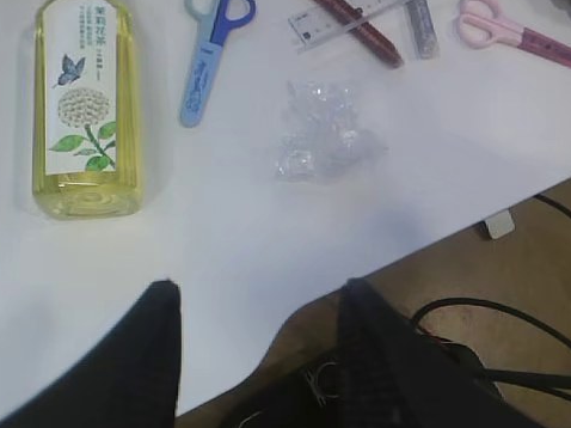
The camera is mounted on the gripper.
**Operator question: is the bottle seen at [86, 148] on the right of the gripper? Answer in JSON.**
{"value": false}

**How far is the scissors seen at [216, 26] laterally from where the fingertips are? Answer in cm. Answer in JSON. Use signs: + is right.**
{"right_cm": -3}

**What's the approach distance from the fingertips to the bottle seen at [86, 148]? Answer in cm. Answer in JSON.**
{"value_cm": 21}

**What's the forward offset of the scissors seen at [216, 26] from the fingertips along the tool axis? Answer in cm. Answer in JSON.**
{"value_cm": 35}

